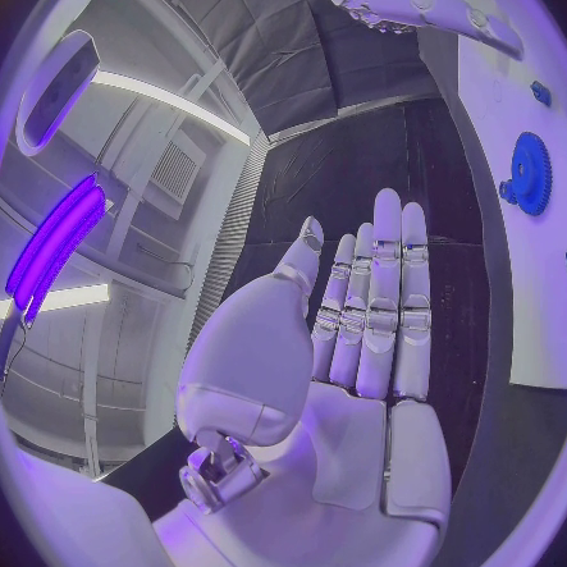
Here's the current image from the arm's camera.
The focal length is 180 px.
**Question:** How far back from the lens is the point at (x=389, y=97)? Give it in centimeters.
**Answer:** Roughly 73 cm

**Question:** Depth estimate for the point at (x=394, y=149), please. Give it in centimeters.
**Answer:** Roughly 66 cm

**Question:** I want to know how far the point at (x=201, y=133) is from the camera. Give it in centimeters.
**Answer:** Roughly 192 cm

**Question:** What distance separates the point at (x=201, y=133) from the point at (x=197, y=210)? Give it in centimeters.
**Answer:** Roughly 88 cm

